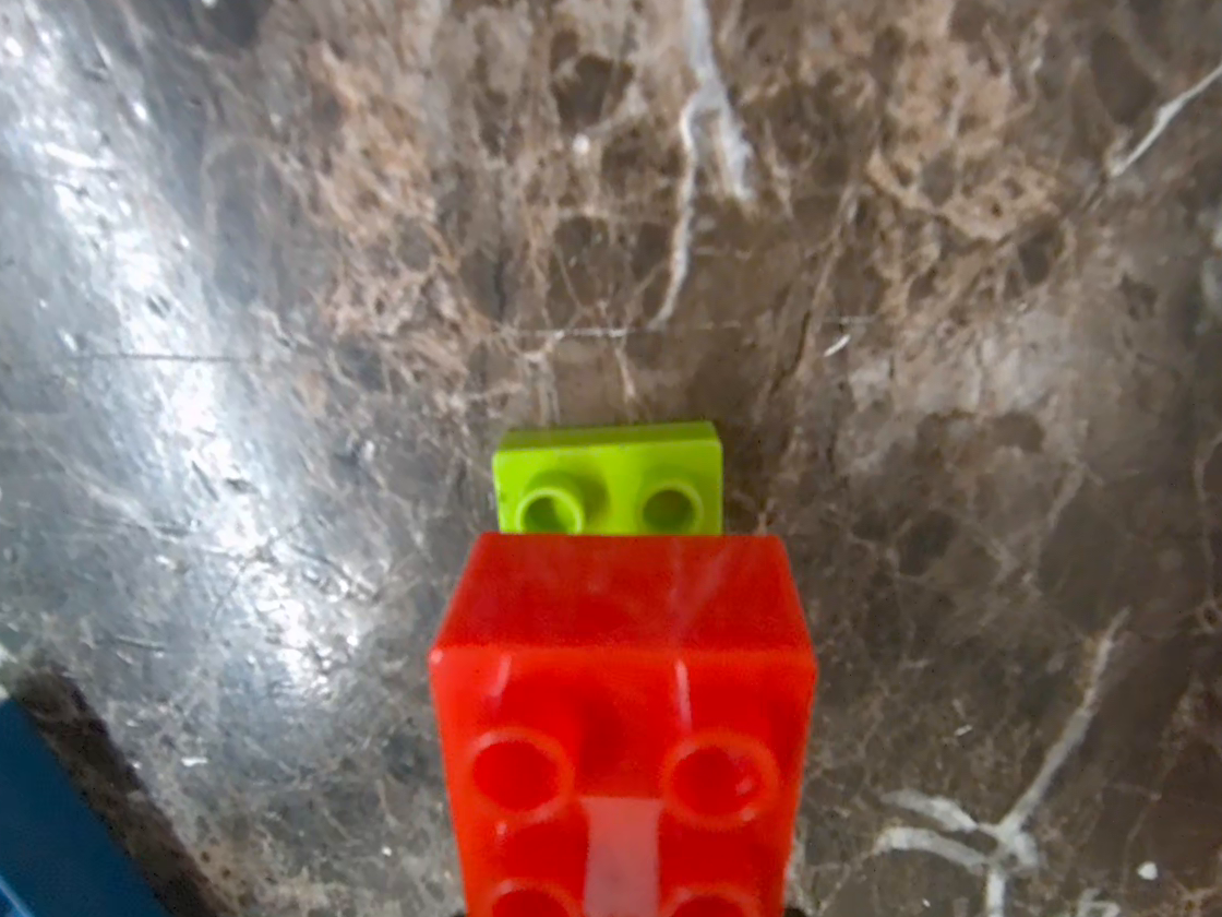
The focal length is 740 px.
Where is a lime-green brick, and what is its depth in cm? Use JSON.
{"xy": [589, 478], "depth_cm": 10.4}
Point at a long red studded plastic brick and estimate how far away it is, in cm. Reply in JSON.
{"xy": [625, 669], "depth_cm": 6.2}
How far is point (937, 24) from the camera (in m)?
0.091
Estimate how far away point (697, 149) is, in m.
0.095
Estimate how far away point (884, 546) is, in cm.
11.7
